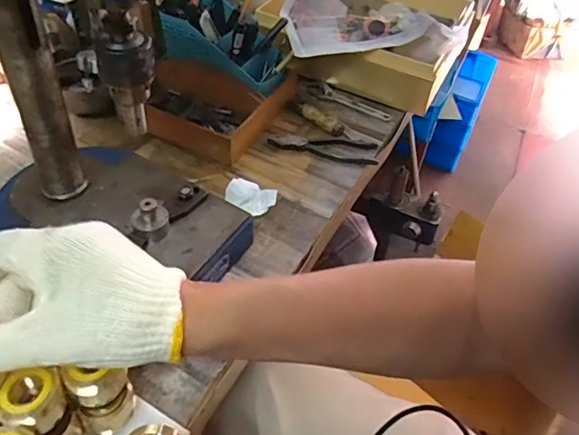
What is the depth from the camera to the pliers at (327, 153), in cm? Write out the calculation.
Edges: (266, 142), (376, 158)
True size across the view ≈ 15.8 cm
Size in the image = √((376 − 266)² + (158 − 142)²) = 111 px
Focal length ≈ 490 px
Distance from the camera = focal length × true size / size in the image = 490 × 15.8 / 111 = 69.7 cm
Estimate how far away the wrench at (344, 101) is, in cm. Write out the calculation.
Edges: (305, 85), (390, 115)
True size across the view ≈ 14.6 cm
Size in the image = √((390 − 305)² + (115 − 85)²) = 90 px
Distance from the camera = focal length × true size / size in the image = 490 × 14.6 / 90 = 79.5 cm
